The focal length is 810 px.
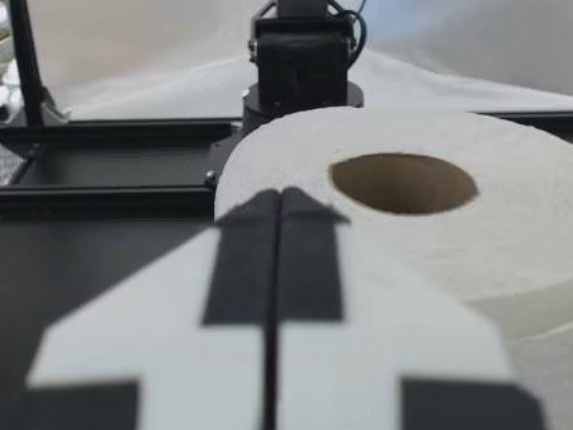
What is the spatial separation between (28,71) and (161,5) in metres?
0.190

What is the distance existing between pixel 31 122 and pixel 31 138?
67mm

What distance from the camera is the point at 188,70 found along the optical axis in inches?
43.24

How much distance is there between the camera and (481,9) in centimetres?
108.0

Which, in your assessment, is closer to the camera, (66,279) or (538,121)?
(66,279)

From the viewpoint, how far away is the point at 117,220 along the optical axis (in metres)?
0.800

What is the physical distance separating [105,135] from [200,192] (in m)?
0.230

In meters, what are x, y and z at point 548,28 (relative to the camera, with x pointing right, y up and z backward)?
(0.349, 0.249, -1.084)

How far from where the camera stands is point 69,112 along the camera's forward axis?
1.057m

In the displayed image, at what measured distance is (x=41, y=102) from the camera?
104.0 centimetres

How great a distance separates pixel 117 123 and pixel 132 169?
0.374 feet

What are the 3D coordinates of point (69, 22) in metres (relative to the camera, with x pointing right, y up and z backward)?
(-0.281, 0.250, -1.039)

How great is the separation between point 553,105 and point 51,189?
0.648m

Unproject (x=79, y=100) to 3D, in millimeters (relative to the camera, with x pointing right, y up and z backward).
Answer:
(-282, 155, -1092)

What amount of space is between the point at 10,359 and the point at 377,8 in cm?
70.4

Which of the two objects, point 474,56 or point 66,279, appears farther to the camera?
point 474,56

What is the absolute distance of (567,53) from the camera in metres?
1.099

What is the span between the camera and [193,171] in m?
0.906

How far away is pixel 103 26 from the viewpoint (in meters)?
1.049

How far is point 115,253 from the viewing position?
74.2 cm

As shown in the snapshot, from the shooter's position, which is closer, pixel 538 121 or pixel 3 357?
pixel 3 357
